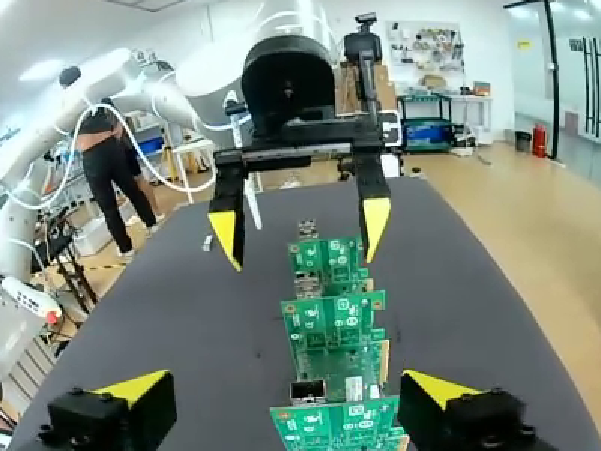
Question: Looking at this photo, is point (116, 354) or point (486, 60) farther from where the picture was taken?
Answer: point (486, 60)

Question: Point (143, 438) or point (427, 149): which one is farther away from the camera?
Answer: point (427, 149)

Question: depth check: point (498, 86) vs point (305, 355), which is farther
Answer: point (498, 86)

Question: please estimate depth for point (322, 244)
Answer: 25.8 centimetres

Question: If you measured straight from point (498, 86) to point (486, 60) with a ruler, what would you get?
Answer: 41.9 centimetres

